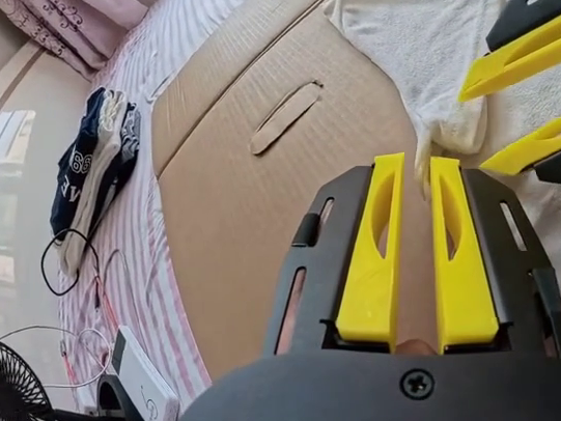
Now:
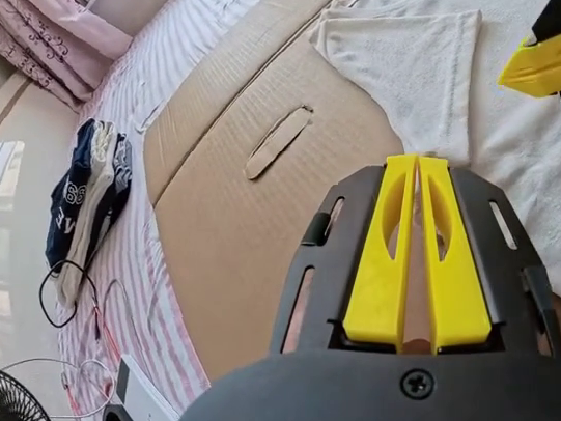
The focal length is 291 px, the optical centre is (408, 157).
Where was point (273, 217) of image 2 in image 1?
[275, 195]
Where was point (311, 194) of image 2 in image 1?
[315, 174]
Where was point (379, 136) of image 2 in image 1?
[389, 115]
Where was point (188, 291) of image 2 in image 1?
[186, 266]
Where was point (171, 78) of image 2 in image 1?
[183, 48]
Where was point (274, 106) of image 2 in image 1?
[284, 80]
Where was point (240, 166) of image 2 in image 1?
[245, 140]
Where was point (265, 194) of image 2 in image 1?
[269, 171]
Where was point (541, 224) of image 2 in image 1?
[555, 225]
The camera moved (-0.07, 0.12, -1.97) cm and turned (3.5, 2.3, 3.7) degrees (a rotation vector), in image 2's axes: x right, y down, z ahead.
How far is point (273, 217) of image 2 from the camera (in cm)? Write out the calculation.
Match in image 1: (275, 195)
Lens distortion: too large to triangulate
Depth ≈ 35.9 cm
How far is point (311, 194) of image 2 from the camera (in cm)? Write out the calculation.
Match in image 1: (315, 174)
Lens distortion: small
Without the rotation = (315, 174) rotated by (-3.5, -2.3, -3.7) degrees = (303, 199)
Disparity in x = 303 - 311 = -8 px, too small to triangulate
Depth ≈ 35.4 cm
